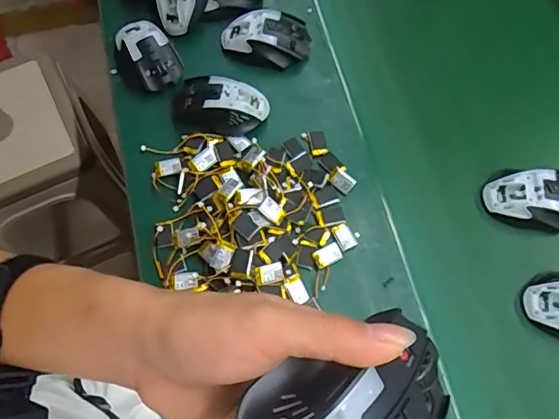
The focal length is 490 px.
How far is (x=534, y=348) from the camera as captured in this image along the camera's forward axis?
555mm

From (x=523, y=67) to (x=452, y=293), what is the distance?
34.3 cm

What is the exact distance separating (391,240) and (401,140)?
14.3 centimetres

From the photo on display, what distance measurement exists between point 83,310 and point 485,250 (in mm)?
502

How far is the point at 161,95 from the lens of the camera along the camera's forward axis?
2.127ft

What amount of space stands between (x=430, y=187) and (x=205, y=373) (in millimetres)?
489

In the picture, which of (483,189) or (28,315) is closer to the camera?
(28,315)

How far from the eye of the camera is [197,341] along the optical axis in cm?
20.3

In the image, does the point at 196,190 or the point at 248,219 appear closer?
the point at 248,219

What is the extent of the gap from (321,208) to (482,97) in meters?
0.284

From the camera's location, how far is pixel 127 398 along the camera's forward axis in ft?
1.375

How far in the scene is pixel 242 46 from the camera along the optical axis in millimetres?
653

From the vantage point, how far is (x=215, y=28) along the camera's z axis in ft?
2.252

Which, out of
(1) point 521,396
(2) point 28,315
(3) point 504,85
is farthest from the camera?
(3) point 504,85

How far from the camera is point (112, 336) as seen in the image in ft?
0.741

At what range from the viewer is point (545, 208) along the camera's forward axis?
0.587m

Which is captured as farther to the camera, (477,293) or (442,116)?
(442,116)

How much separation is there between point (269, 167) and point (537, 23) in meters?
0.449

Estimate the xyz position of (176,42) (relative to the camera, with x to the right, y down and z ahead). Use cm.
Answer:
(-14.1, -22.9, 66.7)

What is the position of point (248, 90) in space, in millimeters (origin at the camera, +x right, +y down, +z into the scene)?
(-40, -151, 624)

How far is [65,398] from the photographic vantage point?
35.3 centimetres

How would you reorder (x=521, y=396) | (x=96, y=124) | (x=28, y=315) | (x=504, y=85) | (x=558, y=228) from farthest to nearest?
1. (x=96, y=124)
2. (x=504, y=85)
3. (x=558, y=228)
4. (x=521, y=396)
5. (x=28, y=315)

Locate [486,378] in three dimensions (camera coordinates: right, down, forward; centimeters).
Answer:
(22.4, 18.4, 53.9)
